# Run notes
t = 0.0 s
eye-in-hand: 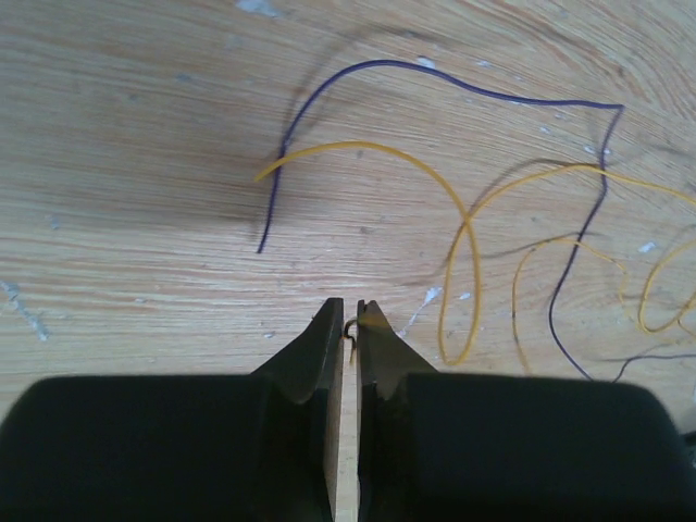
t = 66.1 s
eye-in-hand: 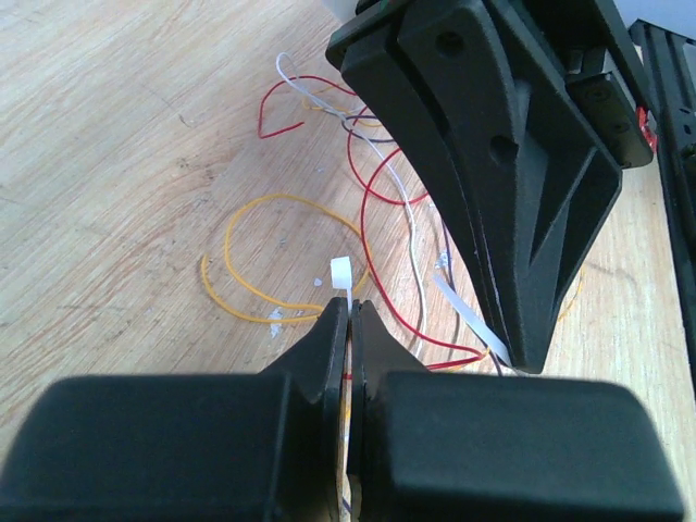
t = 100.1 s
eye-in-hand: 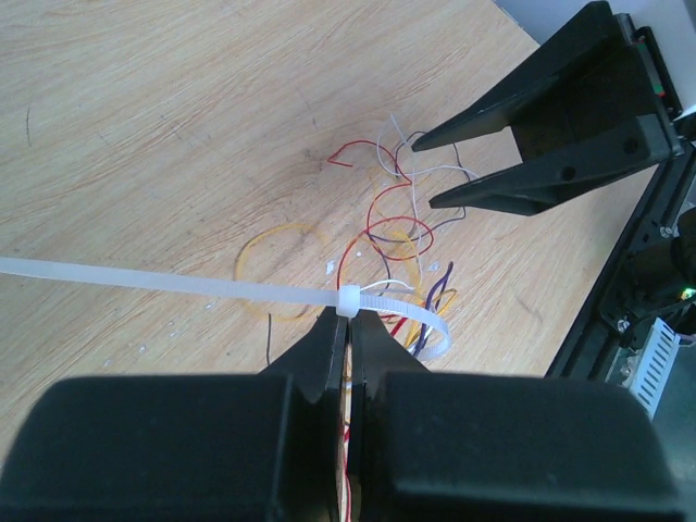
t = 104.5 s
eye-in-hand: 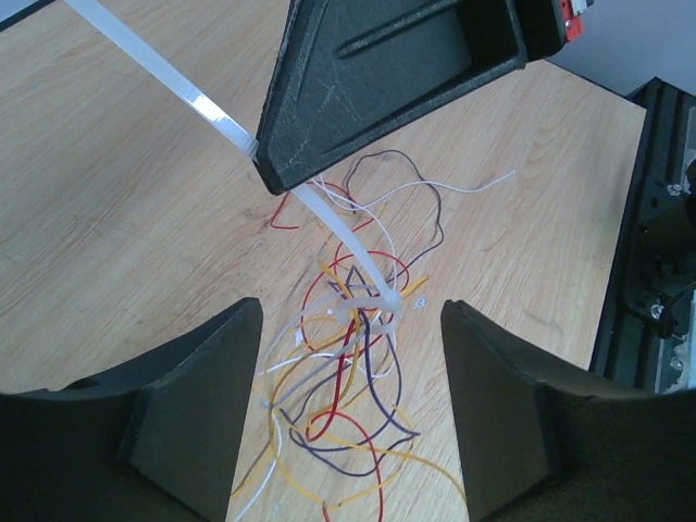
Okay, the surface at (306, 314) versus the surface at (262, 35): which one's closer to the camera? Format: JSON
{"result": "surface at (306, 314)"}
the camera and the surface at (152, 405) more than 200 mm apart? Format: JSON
{"result": false}
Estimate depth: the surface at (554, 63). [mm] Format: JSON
{"result_mm": 658}
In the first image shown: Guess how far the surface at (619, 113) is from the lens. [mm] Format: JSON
{"result_mm": 222}
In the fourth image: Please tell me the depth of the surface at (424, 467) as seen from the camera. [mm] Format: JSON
{"result_mm": 332}
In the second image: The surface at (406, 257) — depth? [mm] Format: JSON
{"result_mm": 274}
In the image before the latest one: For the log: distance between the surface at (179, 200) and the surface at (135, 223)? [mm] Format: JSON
{"result_mm": 45}
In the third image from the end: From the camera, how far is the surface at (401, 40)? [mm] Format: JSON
{"result_mm": 111}
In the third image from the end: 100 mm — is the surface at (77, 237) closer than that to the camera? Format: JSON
{"result": false}
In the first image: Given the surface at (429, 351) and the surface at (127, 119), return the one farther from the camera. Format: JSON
{"result": "surface at (429, 351)"}
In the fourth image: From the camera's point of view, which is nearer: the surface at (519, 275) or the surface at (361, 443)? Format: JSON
{"result": "surface at (361, 443)"}
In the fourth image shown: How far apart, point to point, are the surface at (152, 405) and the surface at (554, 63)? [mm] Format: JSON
{"result_mm": 763}
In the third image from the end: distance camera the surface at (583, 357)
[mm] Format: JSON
{"result_mm": 257}
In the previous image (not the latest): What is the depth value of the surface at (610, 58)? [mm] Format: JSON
{"result_mm": 220}
